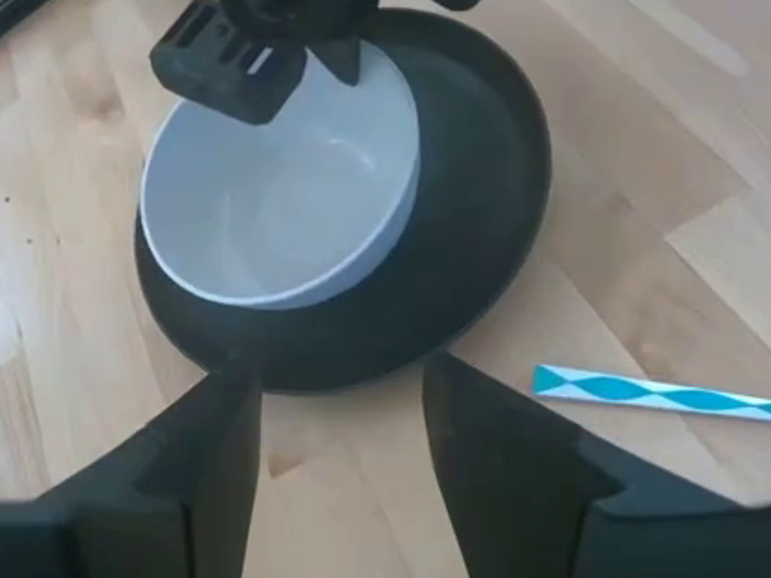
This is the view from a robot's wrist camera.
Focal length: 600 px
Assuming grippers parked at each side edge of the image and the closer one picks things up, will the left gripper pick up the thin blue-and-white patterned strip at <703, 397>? No.
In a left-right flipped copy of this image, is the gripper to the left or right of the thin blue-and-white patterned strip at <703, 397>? Right.
